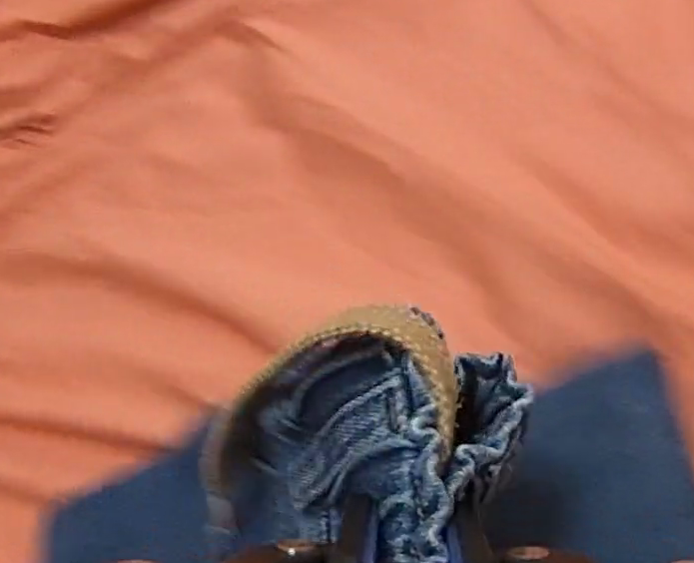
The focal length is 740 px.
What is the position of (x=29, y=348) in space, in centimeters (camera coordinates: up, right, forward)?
(-4.6, -23.4, 51.0)

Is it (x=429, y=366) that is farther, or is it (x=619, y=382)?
(x=619, y=382)

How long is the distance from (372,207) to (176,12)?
0.409m

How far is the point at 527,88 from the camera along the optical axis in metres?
0.390

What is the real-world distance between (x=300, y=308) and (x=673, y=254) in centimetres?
18.5

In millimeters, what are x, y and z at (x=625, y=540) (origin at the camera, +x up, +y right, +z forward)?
(-90, 96, 234)

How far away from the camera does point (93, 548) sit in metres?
0.348

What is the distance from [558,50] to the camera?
39.6 cm

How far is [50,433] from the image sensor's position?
44.5 cm

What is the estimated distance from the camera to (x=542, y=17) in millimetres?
417

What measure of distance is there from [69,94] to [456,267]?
0.547 meters

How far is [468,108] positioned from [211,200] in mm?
184

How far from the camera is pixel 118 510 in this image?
35.0 centimetres

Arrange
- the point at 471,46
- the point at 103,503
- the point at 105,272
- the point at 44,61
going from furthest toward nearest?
the point at 44,61
the point at 105,272
the point at 471,46
the point at 103,503

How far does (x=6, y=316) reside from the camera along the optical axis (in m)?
0.557

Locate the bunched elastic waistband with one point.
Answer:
(421, 452)

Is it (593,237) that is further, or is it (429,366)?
(593,237)

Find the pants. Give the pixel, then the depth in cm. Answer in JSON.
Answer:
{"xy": [610, 452], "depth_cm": 25.0}

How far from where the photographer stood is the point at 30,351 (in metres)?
0.507
